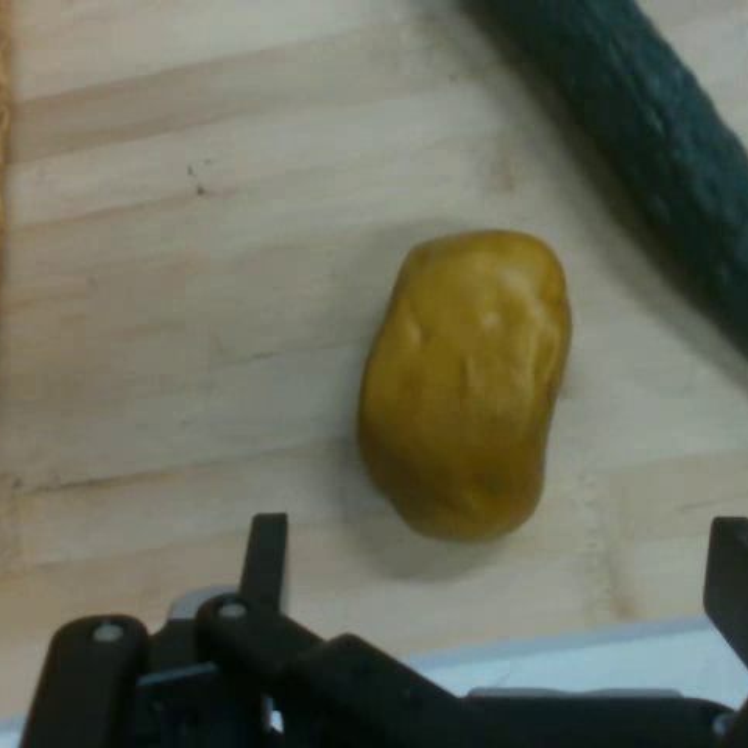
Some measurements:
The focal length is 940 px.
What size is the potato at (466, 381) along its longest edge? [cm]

9.0

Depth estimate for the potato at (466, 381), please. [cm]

25.5

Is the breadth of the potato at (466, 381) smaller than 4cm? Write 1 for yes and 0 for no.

0

